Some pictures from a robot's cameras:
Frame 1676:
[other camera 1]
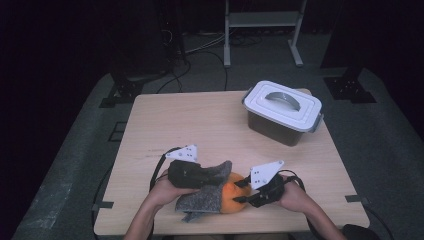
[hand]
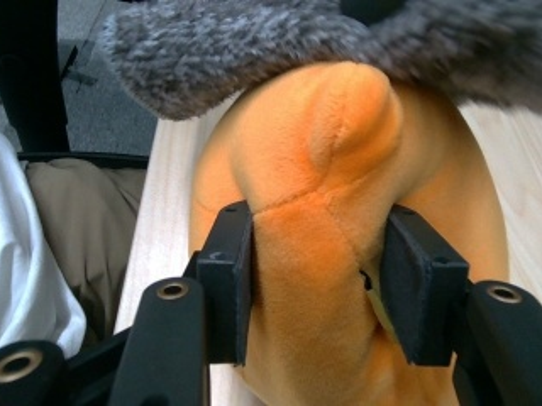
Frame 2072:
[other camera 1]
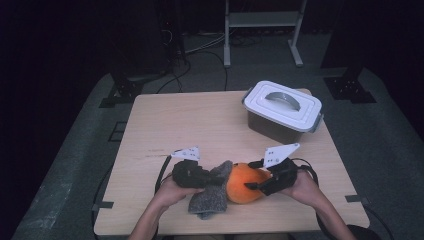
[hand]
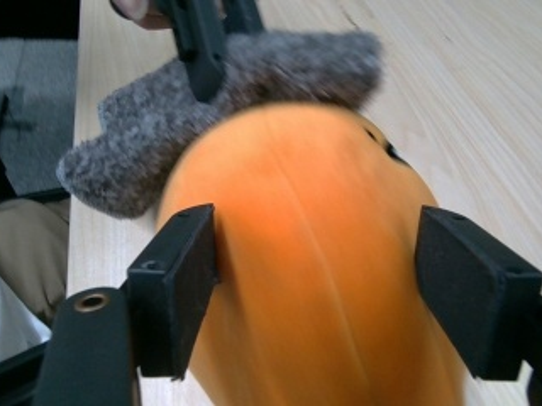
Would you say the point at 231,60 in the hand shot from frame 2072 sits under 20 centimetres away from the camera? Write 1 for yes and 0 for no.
1
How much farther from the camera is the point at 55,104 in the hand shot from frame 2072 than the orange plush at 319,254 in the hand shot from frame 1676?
119.0 centimetres
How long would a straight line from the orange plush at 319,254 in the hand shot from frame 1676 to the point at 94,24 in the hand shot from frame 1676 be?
~162.4 centimetres
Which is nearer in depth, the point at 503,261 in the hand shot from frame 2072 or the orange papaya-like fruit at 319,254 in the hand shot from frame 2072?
The point at 503,261 in the hand shot from frame 2072
